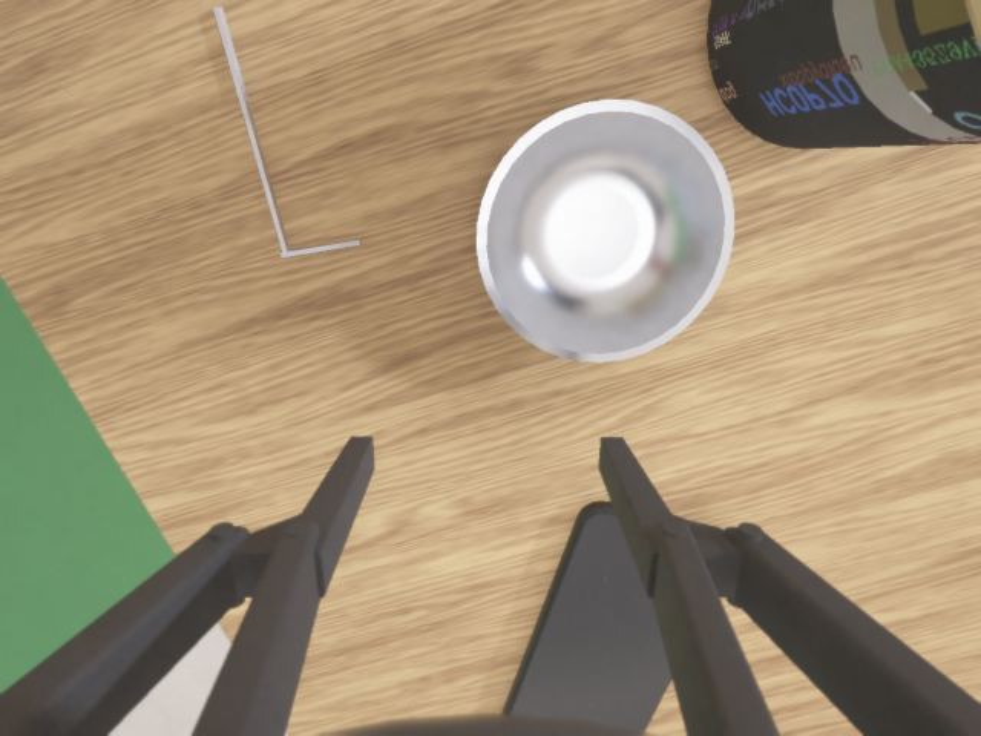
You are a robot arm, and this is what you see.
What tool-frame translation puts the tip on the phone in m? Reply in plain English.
The TCP reaches the phone after a tool-frame translation of 0.048m to the right, 0.121m down and 0.058m forward.
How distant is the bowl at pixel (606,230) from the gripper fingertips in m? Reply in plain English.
Straight-line range from the fingertips to the bowl: 0.091m.
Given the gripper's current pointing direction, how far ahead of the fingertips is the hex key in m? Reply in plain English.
Along the gripper's pointing direction, the hex key lies ahead of the fingertips by 0.057m.
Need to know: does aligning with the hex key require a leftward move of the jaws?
yep
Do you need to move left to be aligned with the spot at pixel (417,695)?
yep
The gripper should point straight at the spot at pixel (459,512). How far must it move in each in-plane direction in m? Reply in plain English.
The horizontal and vertical correction to target the spot at pixel (459,512) is 0.012m to the left and 0.061m down.
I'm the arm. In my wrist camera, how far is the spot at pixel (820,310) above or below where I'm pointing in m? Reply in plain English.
Viewed through the wrist-mounted camera, the spot at pixel (820,310) is displaced vertically from the gripper's boresight by 0.027m up.
